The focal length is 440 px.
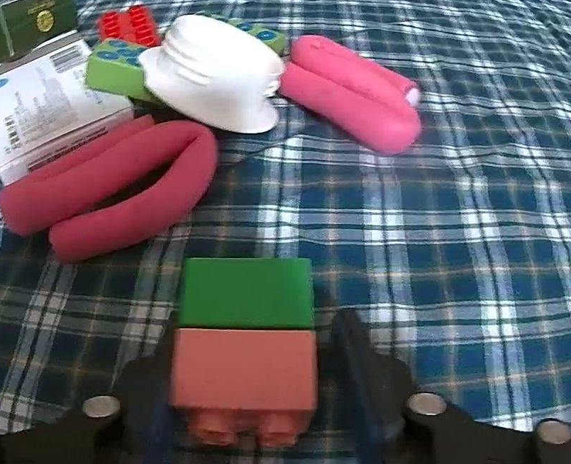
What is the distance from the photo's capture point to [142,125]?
161 millimetres

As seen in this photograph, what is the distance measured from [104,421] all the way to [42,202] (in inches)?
3.53

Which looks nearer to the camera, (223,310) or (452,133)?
(223,310)

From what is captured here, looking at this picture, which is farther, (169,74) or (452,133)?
(452,133)

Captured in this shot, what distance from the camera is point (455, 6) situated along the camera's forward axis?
0.891 feet

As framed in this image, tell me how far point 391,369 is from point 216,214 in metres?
0.088

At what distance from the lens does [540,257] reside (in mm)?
145

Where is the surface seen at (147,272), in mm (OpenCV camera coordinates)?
(-46, 14, 141)

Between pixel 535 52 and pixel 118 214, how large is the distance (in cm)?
26.7

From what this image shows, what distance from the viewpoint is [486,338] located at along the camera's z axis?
12.7 centimetres

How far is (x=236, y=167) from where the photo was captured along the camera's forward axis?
0.169 m

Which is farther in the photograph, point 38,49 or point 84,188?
point 38,49

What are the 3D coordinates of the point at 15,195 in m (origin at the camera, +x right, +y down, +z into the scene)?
(-0.093, -0.012, 0.130)

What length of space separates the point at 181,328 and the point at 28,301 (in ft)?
0.246

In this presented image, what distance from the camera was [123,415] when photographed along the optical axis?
0.075 metres

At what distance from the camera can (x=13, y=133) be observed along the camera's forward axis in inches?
6.09

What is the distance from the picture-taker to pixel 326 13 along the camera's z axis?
0.828ft

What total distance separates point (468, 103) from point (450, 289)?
0.356 feet

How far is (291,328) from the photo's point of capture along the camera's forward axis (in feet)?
0.316

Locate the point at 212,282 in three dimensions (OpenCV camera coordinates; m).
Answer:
(-0.017, 0.012, 0.103)

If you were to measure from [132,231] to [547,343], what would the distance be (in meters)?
0.145

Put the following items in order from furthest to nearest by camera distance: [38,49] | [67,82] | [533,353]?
[38,49]
[67,82]
[533,353]

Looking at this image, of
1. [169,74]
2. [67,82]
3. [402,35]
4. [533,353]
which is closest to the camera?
[533,353]
